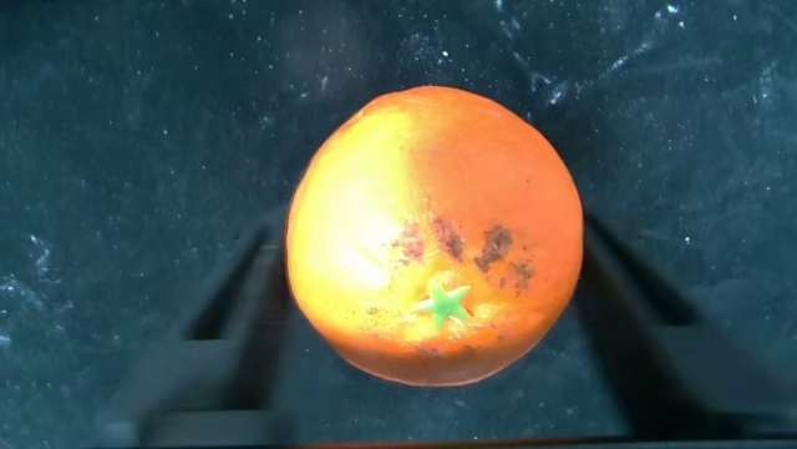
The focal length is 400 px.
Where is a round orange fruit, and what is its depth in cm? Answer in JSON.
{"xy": [436, 242], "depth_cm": 6.8}
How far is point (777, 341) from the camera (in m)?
0.177
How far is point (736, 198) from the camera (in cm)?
15.3
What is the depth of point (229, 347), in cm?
7.3
